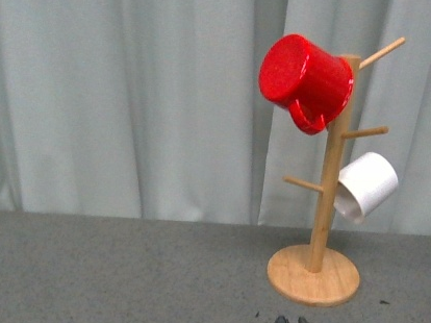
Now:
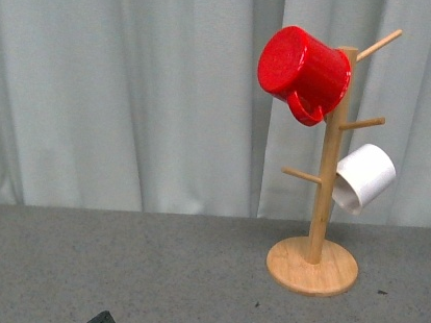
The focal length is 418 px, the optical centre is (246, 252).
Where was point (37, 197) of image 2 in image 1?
[36, 203]
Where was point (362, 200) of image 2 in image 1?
[364, 209]
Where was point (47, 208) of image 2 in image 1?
[46, 215]
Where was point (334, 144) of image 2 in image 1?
[336, 152]
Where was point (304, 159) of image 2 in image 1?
[306, 168]
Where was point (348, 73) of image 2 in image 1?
[350, 81]
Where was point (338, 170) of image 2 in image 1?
[340, 178]
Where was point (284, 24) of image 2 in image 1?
[286, 32]
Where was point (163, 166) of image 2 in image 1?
[163, 172]
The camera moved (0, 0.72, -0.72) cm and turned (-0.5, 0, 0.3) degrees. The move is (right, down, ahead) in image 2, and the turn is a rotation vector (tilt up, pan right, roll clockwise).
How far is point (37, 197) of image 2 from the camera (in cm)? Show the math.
Match in image 1: (36, 203)
Lens distortion: small
Without the rotation = (36, 203) rotated by (0.5, 0, -0.3) degrees = (36, 200)
Shift in y = 200 - 197 = 3 px, too small to triangulate
Depth ≈ 69.7 cm
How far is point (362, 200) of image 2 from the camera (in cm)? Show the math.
Match in image 1: (364, 209)
Lens distortion: small
Without the rotation = (364, 209) rotated by (0.5, 0, -0.3) degrees = (364, 205)
Shift in y = 205 - 200 = 5 px, too small to triangulate
Depth ≈ 51.7 cm
